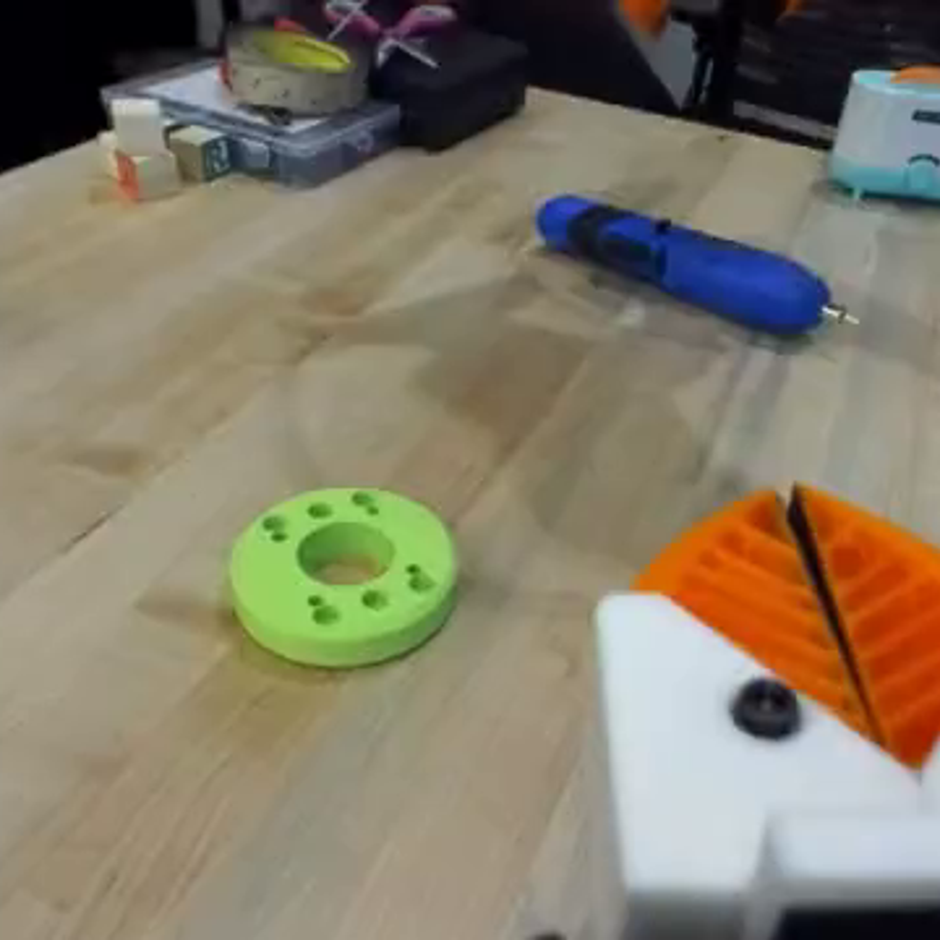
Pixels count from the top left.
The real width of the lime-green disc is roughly 84 millimeters.
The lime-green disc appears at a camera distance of 395 millimeters.
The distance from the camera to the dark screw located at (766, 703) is 112 millimeters.
